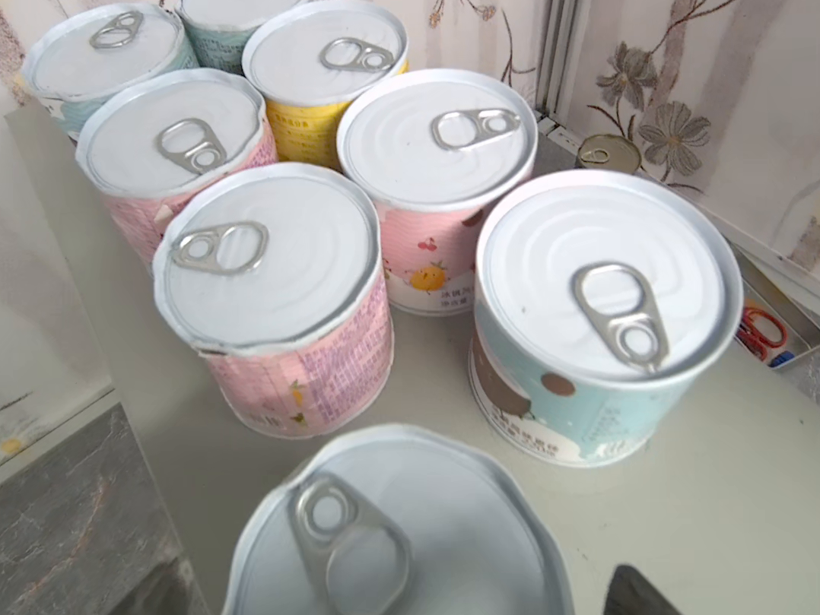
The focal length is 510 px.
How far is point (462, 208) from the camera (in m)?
0.170
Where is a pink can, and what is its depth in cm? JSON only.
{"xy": [268, 271], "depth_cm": 16.2}
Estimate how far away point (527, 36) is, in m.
0.777
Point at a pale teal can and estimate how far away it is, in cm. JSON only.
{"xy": [122, 43], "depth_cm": 24.0}
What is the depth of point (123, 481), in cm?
54.9
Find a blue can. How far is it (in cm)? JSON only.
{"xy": [608, 284], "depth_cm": 14.9}
